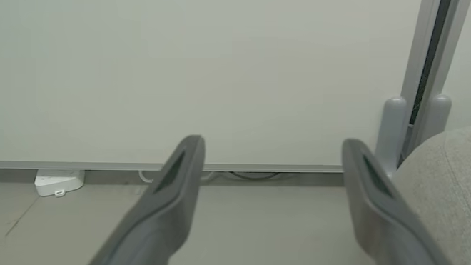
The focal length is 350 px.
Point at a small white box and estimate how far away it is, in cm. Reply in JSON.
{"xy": [57, 181], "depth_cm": 75.0}
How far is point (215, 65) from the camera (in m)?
0.598
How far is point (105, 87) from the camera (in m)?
0.625
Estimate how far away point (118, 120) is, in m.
0.664
